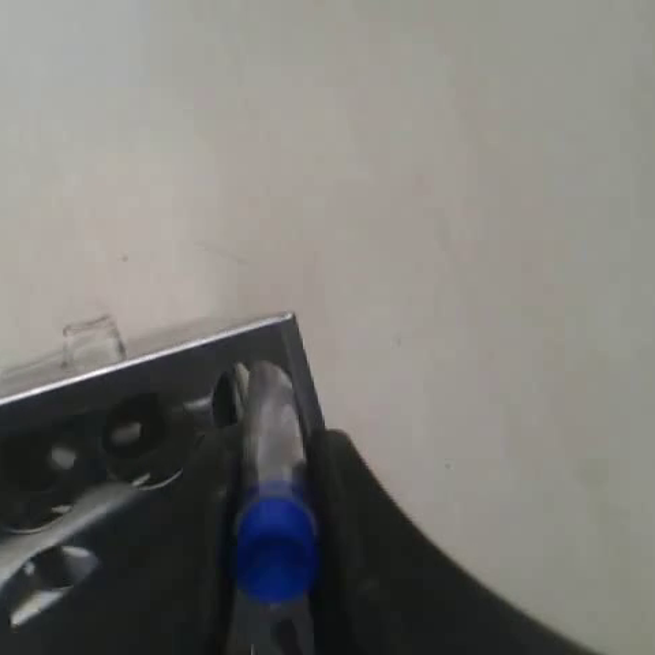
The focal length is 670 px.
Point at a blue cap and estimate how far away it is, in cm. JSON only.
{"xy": [276, 546], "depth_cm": 8.7}
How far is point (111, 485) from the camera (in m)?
0.150
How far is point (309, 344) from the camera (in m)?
0.256
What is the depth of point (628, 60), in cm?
31.2
